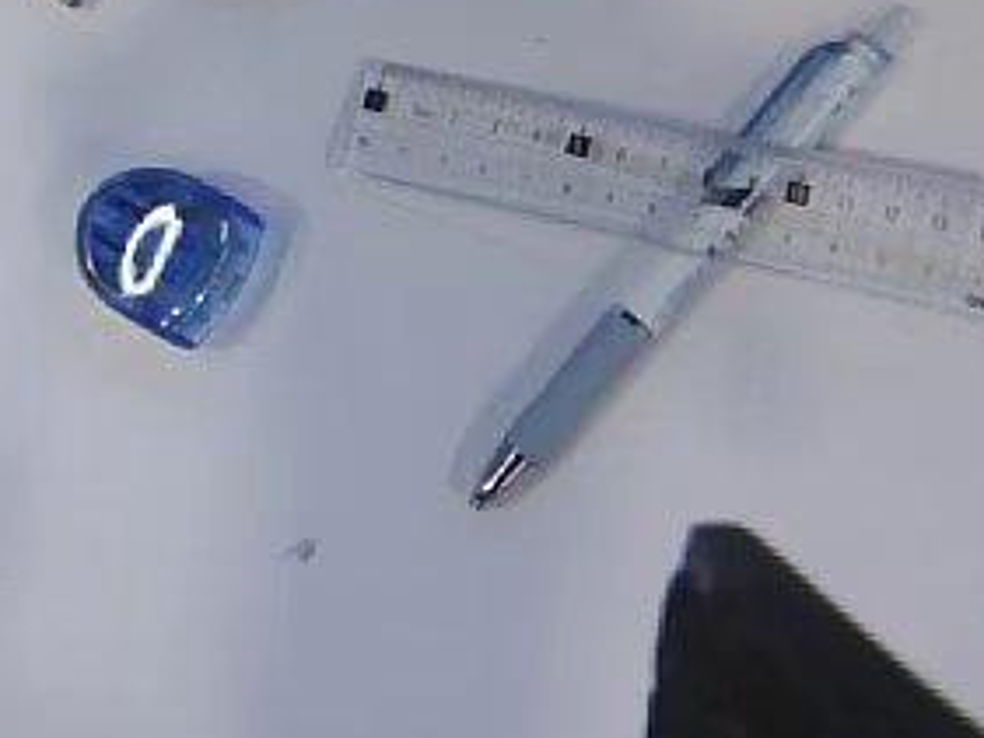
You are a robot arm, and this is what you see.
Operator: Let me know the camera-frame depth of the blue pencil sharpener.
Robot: 39.1 cm
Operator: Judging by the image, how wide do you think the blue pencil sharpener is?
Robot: 4.2 cm
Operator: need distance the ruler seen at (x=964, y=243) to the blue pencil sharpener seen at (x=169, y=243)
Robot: 17.6 cm
